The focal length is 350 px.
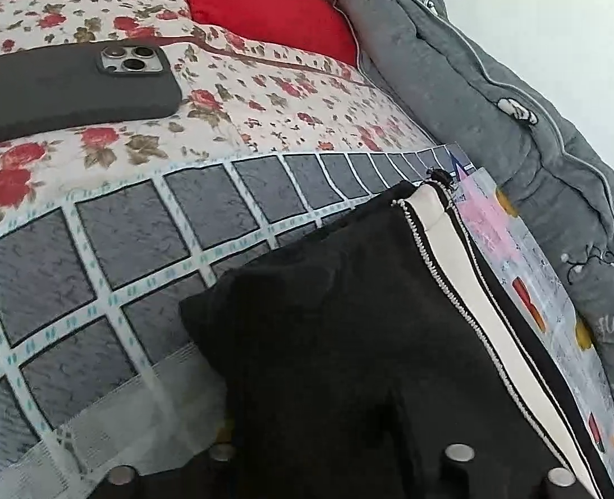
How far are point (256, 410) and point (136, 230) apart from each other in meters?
0.073

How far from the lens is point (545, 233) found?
0.440m

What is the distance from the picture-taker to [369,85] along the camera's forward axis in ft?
1.460

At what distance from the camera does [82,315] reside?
3.41 inches

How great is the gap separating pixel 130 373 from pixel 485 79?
1.806 feet

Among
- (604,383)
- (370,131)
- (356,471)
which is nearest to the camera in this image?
(356,471)

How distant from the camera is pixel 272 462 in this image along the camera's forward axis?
8.0 cm

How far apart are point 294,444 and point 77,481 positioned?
6.4 cm

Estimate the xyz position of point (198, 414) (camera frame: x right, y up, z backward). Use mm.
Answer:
(-34, -48, -91)

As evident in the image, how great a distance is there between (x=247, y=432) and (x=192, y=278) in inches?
2.17

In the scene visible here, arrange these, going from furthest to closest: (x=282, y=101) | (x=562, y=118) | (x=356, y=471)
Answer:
(x=562, y=118), (x=282, y=101), (x=356, y=471)

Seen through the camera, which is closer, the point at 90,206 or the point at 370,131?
the point at 90,206

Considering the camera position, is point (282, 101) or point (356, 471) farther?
point (282, 101)

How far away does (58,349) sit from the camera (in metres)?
0.077

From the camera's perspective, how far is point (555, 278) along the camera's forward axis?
0.417 metres

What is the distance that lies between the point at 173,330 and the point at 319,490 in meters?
0.065

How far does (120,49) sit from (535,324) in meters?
0.452

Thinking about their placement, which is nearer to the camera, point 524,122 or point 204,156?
point 204,156

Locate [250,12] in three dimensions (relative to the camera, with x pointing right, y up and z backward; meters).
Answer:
(-0.065, 0.250, -0.295)

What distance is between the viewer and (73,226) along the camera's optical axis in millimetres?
99

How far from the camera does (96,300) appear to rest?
9.2 cm

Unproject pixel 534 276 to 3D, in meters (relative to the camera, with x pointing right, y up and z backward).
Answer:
(0.305, -0.027, -0.391)

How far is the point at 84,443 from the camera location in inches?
2.72
